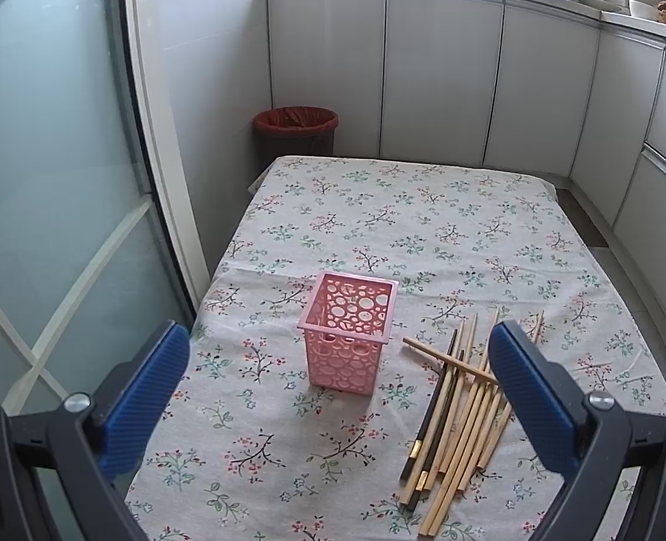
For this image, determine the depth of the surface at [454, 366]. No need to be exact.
The surface at [454, 366] sits about 38 cm away.

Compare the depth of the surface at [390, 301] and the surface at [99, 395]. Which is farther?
The surface at [390, 301] is further.

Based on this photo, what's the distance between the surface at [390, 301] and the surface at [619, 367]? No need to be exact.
Best guess: 33 cm.

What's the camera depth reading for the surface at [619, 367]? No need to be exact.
35 cm from the camera.

